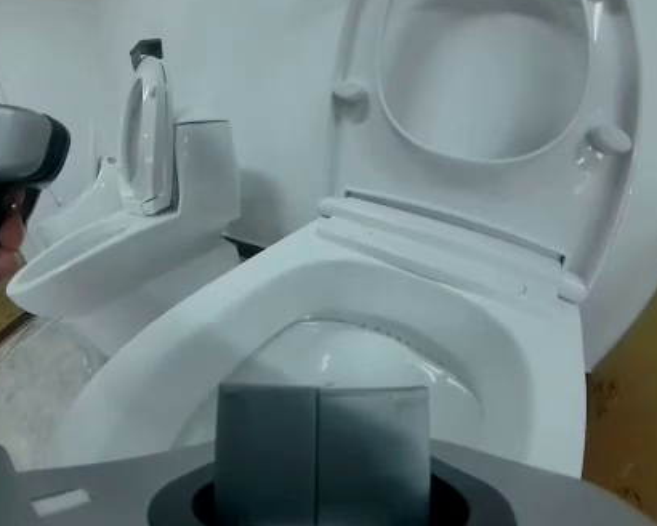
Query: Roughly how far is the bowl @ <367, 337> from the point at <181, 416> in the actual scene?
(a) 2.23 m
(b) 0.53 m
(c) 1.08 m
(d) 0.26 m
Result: d
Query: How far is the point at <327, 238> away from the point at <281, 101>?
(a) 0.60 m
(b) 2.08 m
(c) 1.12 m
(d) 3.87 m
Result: a
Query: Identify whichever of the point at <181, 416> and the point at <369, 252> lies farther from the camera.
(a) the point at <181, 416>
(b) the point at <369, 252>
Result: b
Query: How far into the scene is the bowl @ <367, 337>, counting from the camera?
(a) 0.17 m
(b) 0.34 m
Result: b
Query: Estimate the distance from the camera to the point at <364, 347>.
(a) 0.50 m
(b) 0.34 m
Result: b
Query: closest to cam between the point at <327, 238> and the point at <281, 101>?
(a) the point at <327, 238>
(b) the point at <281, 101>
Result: a
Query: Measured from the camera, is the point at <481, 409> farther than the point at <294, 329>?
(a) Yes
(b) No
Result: b
